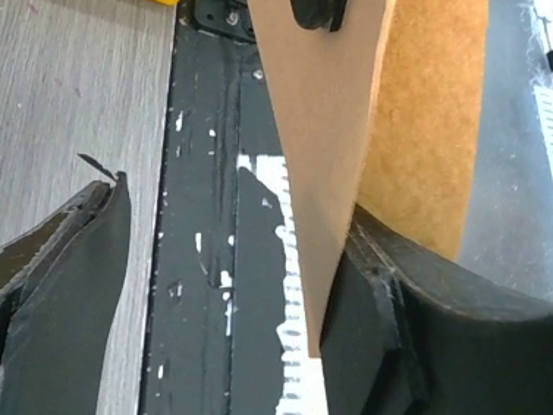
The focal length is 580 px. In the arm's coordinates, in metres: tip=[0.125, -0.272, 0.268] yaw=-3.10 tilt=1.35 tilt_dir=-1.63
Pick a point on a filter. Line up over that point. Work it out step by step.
Filter: pixel (332, 109)
Where the gripper would land: (42, 313)
Error right in the image ≈ 0.009 m
Error up in the image ≈ 0.009 m
Image right, in the arm's axes = (cos(yaw), sin(yaw)) = (cos(-3.10), sin(-3.10)) = (-0.999, -0.042)
Image up, in the arm's axes = (-sin(yaw), cos(yaw)) = (0.042, -0.999)
Move = error right × image right + error up × image up = 0.009 × (-0.999, -0.042) + 0.009 × (0.042, -0.999) = (-0.009, -0.009) m
New position = tip + move = (0.125, -0.272) + (-0.009, -0.009) = (0.116, -0.281) m
Distance to move = √((-0.009)² + (-0.009)²) = 0.013 m
Lined up before moving (within 0.02 m)? 0.013 < 0.02, so yes
